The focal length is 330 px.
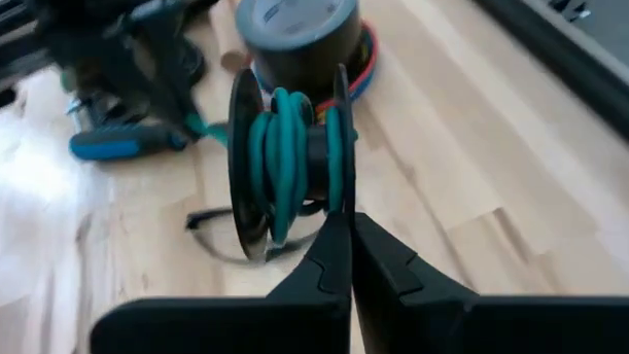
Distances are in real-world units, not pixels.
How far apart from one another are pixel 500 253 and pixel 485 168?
64 mm

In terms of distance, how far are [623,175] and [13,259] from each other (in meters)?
0.520

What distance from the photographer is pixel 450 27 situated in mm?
321

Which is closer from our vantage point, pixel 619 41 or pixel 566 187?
pixel 566 187

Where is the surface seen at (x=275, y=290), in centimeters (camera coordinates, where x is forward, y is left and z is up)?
(6.1, 0.7, -2.1)

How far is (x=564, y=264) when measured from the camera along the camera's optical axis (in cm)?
20.9

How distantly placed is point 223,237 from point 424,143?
0.183 m

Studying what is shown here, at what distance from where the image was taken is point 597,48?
10.13 inches

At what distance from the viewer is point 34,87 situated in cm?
45.7

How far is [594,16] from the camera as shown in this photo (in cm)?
119.7

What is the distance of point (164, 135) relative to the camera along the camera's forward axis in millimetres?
312

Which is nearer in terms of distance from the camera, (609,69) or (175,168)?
(609,69)

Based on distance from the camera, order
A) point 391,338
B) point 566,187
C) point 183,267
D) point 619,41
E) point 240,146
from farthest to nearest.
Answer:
1. point 619,41
2. point 183,267
3. point 566,187
4. point 240,146
5. point 391,338

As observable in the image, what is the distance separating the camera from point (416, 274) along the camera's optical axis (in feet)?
0.215

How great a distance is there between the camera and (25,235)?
336 millimetres

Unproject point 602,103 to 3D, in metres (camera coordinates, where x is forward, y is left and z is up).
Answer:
(0.239, -0.209, 0.053)

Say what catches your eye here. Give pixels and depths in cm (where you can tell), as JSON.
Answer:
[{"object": "grey tape roll", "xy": [295, 27]}, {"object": "black spool", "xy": [317, 164], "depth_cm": 11.3}]

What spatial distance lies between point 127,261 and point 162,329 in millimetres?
303
